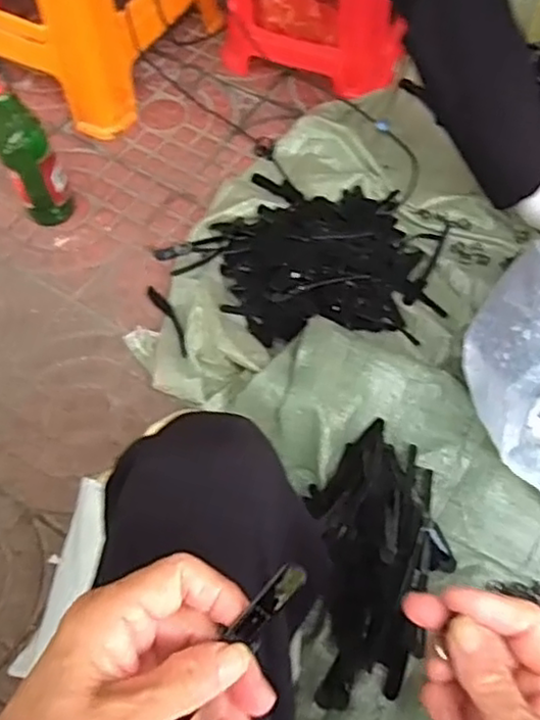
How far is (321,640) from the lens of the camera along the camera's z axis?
0.732 m

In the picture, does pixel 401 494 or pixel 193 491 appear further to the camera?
pixel 401 494

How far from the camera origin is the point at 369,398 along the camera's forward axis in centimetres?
81.4

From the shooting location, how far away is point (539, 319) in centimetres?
72.8

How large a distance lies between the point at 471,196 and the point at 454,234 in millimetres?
63

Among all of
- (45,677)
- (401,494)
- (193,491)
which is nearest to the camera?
(45,677)

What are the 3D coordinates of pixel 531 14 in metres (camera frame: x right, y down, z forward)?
(0.457, -0.603, 1.172)

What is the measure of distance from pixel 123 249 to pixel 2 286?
0.560 ft

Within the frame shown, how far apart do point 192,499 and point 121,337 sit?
560mm

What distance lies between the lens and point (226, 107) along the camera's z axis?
112.0 centimetres

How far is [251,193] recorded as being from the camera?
1.000 m

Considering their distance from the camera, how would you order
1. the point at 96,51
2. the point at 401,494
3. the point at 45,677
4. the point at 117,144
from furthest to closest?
the point at 117,144 → the point at 96,51 → the point at 401,494 → the point at 45,677

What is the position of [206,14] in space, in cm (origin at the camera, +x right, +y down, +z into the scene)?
(-10.6, -58.7, 115.9)

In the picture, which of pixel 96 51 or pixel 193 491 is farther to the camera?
pixel 96 51

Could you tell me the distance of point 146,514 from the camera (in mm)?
397

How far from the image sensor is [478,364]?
29.51 inches

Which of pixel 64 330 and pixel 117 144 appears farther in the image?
pixel 117 144

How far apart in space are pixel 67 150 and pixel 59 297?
273 millimetres

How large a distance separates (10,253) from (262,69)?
0.523 m

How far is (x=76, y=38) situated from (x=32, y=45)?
3.76 inches

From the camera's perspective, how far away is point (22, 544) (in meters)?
0.799

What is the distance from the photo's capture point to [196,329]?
34.89 inches

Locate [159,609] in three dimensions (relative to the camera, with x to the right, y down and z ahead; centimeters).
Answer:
(-4.3, 9.8, 27.6)
